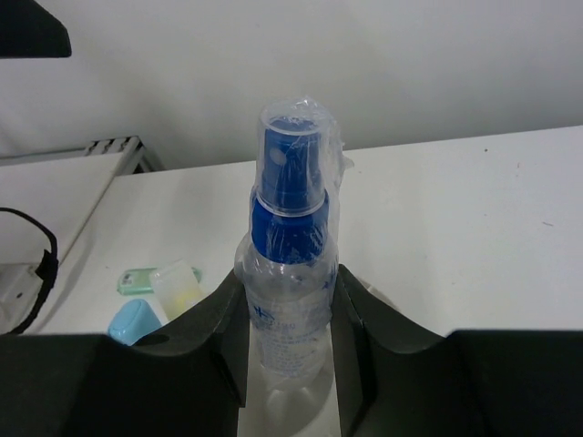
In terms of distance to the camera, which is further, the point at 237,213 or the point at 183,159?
the point at 183,159

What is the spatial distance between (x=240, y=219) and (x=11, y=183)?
1.330 ft

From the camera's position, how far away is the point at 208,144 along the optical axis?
57.1 centimetres

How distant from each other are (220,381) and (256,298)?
0.130ft

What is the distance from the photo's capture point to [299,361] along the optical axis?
0.455 feet

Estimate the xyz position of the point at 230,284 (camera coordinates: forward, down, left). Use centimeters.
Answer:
(11.9, 2.0, 2.2)

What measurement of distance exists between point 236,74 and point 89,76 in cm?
21.4

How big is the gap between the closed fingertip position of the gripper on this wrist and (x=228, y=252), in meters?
0.230

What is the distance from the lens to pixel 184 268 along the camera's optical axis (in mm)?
208

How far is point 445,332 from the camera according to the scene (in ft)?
0.892

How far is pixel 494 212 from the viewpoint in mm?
333

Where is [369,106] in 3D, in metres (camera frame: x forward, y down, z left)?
(0.494, -0.160, -0.098)

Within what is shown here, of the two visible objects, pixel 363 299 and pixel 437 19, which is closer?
pixel 363 299

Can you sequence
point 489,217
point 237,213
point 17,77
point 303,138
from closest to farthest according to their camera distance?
point 303,138, point 489,217, point 237,213, point 17,77

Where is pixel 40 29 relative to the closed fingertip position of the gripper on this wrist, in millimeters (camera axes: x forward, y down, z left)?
(5, -106, 109)

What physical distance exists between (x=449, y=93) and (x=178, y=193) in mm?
373

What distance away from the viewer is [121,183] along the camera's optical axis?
0.490 m

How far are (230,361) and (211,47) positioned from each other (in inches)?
17.99

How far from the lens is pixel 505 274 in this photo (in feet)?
0.958

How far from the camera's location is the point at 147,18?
17.18 inches

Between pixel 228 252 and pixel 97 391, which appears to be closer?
pixel 97 391

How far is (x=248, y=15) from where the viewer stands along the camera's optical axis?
1.384 feet

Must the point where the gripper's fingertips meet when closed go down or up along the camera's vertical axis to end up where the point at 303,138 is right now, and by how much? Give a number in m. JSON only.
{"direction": "up", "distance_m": 0.041}

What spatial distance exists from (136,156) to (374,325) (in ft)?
1.841

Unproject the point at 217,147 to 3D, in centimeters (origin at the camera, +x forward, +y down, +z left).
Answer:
(57.4, -12.2, 13.0)

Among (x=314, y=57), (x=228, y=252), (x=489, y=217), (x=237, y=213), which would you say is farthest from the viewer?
(x=314, y=57)

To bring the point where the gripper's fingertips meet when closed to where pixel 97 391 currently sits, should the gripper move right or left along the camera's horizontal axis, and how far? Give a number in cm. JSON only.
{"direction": "left", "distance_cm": 1.8}
